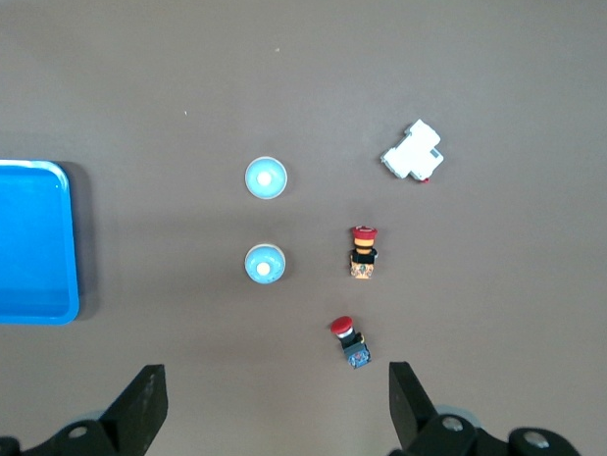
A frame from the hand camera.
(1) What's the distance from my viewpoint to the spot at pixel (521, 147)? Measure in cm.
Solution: about 56.8cm
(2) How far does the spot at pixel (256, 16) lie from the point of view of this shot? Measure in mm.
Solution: about 553mm
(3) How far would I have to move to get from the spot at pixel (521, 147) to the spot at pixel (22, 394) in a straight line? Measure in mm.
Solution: about 932mm
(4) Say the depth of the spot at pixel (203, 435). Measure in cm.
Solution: about 66.6cm
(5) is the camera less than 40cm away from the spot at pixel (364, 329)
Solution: no
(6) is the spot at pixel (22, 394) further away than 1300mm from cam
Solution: no
